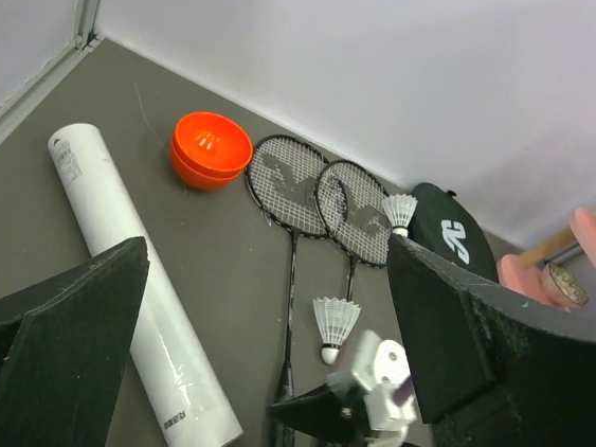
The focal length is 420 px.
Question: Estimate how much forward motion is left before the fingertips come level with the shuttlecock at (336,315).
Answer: ~5.7 in

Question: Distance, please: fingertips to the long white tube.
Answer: ~11.2 in

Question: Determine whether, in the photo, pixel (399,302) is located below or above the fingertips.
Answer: Below

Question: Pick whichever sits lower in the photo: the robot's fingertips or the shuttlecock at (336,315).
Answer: The shuttlecock at (336,315)

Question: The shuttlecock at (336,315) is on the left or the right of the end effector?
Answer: Right

